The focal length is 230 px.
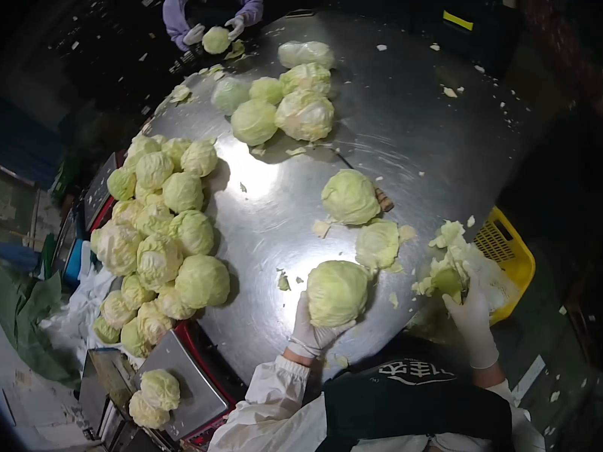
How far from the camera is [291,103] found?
0.509 meters

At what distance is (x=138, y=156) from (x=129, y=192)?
0.431 feet

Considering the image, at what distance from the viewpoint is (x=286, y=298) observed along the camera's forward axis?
50.5cm

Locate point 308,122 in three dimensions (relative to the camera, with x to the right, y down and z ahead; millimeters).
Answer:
(14, -251, 521)

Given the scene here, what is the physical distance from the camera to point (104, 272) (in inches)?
30.47

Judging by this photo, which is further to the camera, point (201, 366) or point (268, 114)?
point (268, 114)

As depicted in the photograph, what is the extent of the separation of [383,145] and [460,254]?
1.101ft

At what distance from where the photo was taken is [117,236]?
429 mm

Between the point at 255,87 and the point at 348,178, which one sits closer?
the point at 348,178

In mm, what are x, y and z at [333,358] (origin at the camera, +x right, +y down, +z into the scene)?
(67, 290, 444)

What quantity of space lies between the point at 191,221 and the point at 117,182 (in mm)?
383

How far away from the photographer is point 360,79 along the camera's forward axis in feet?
2.215

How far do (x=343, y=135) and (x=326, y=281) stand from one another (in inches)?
17.00

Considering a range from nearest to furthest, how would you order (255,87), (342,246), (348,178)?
(348,178)
(342,246)
(255,87)

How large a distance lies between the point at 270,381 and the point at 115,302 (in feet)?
2.014

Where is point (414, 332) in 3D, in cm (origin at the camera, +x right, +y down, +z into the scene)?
(46.3, 43.9, 80.0)

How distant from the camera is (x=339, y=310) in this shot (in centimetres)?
32.8

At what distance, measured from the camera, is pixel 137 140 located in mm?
584

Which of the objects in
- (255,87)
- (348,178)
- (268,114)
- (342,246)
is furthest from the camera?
(255,87)

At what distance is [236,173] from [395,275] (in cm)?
50.4

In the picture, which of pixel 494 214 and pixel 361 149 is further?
pixel 494 214

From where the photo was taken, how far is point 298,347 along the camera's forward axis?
376mm

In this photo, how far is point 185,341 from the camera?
454mm
